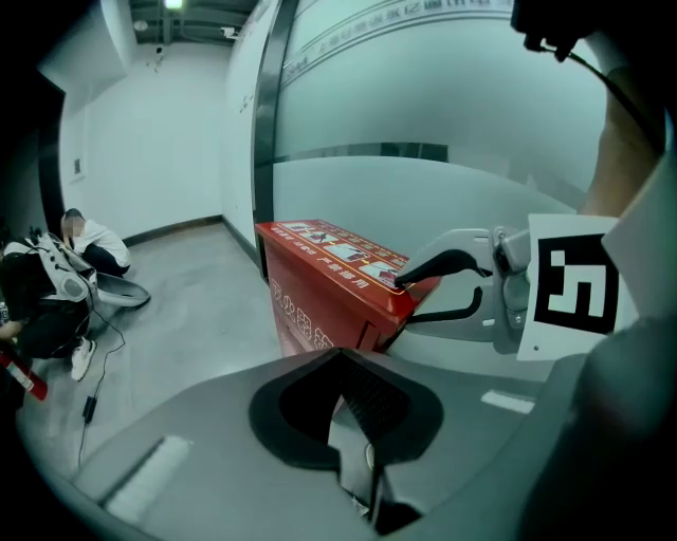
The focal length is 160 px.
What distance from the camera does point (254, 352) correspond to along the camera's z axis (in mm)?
704

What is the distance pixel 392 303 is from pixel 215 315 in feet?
3.67

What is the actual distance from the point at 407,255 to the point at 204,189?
10.938 ft

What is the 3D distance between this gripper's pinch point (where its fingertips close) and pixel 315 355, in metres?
0.03

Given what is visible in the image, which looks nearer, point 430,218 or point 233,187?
point 430,218

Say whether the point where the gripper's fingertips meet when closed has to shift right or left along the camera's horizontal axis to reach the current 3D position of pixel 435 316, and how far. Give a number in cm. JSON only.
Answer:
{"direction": "right", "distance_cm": 9.3}

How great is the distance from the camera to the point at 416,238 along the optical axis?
397 mm

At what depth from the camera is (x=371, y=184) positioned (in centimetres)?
43.4

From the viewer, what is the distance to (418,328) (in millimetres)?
156

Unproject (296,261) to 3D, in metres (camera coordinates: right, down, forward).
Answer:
(-0.062, -0.013, 0.235)

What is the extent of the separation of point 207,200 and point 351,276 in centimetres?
336.7

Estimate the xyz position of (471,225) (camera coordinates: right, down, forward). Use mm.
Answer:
(294, -98, 286)

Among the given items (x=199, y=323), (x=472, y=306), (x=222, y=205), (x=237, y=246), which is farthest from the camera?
(x=222, y=205)

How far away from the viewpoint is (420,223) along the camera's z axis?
375 millimetres

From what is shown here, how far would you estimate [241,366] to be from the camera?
623 millimetres

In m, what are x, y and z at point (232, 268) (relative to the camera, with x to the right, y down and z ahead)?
(-0.987, -0.009, 1.328)

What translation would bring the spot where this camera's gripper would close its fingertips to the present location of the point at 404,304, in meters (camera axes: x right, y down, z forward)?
(0.065, -0.015, 0.055)

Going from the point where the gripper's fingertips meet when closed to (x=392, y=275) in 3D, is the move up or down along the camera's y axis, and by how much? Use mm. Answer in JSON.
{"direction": "up", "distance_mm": 46}

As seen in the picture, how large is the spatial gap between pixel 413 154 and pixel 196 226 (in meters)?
3.49

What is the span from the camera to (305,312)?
10.73 inches

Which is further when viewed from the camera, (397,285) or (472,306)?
(397,285)

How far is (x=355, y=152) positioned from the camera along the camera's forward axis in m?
0.43

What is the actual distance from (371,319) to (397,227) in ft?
1.14

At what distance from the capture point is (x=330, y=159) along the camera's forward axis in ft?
1.67

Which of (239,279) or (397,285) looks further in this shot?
(239,279)

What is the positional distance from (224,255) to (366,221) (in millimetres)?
1680

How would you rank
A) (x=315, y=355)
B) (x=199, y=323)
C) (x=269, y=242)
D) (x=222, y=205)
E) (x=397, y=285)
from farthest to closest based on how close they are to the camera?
(x=222, y=205), (x=199, y=323), (x=269, y=242), (x=397, y=285), (x=315, y=355)
